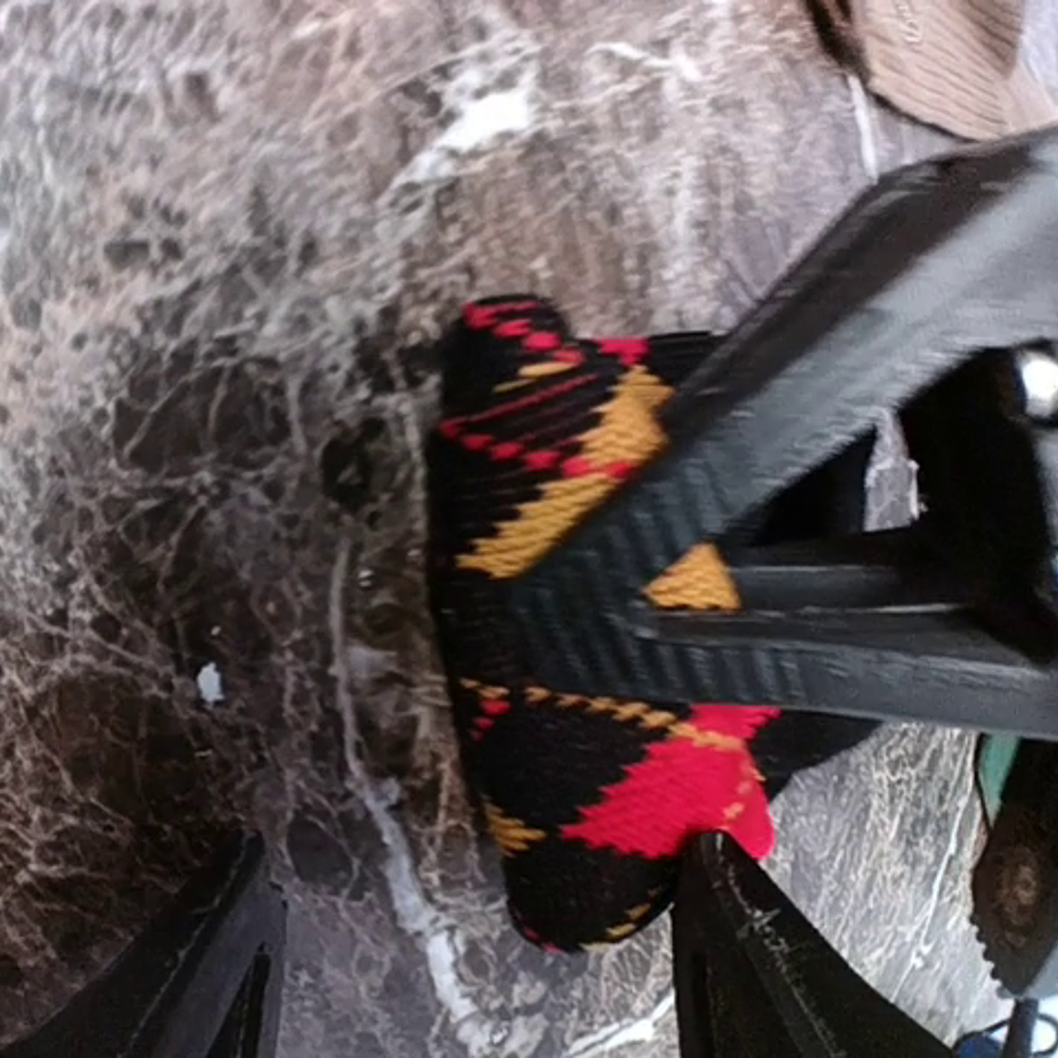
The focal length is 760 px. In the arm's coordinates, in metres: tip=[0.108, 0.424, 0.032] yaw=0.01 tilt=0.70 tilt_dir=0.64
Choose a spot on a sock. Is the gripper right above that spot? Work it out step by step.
Sock: pixel (605, 761)
Going straight down, the gripper lands at: (400, 855)
Gap right in the picture ≈ 0.012 m
Gap up in the picture ≈ 0.023 m
Picture right, in the arm's axes = (cos(yaw), sin(yaw)) = (cos(0.01), sin(0.01)) = (1.000, 0.010)
Picture up, in the arm's axes = (-sin(yaw), cos(yaw)) = (-0.010, 1.000)
Move = gap right × picture right + gap up × picture up = 0.012 × (1.000, 0.010) + 0.023 × (-0.010, 1.000) = (0.012, 0.023) m
New position = tip + move = (0.108, 0.424) + (0.012, 0.023) = (0.120, 0.447) m
Distance to move = √(0.012² + 0.023²) = 0.026 m
Lined up (within 0.02 m)? 0.026 ≥ 0.02, so no
